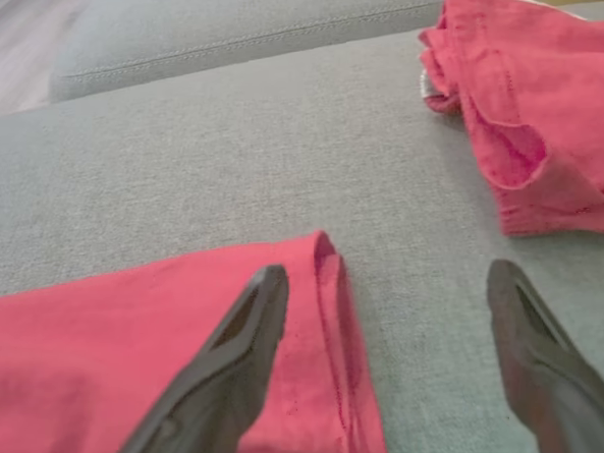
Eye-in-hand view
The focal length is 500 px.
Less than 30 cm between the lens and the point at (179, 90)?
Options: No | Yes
No
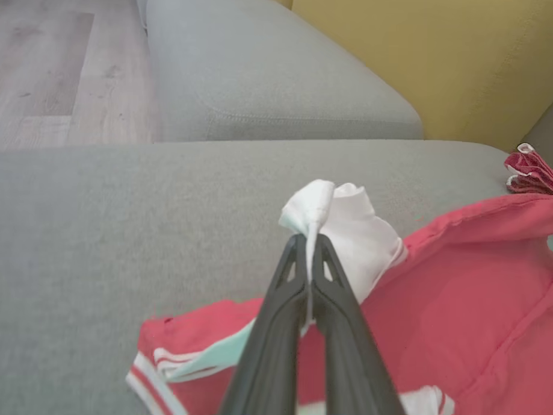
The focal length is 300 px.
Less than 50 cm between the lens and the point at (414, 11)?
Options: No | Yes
No
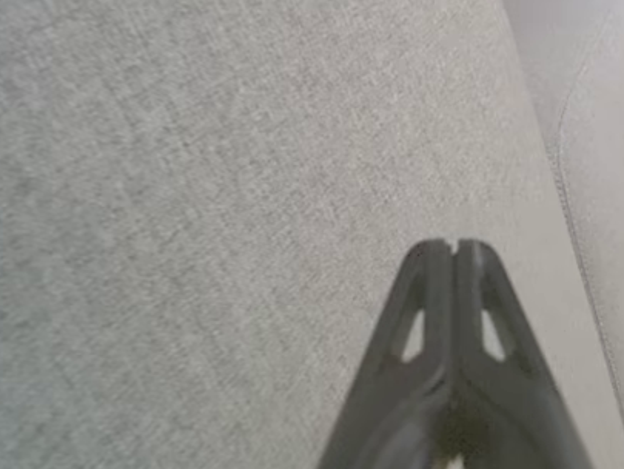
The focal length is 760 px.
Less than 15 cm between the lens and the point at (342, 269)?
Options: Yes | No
No
